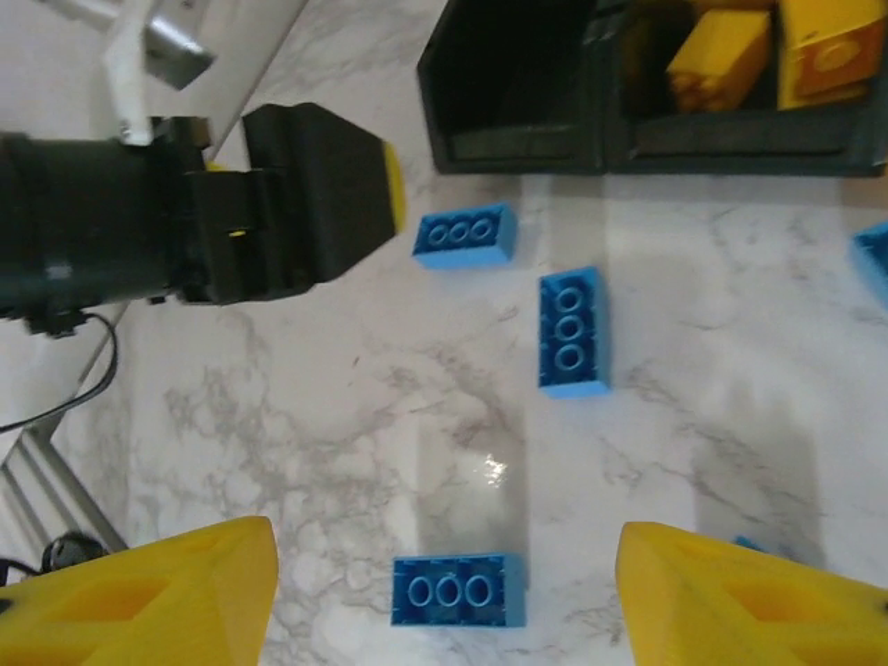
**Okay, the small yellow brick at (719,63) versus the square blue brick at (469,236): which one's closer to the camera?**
The small yellow brick.

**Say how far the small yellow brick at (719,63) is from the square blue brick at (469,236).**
16.0 cm.

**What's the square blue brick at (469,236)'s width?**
3.7 cm.

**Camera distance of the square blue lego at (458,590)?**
25.2 cm.

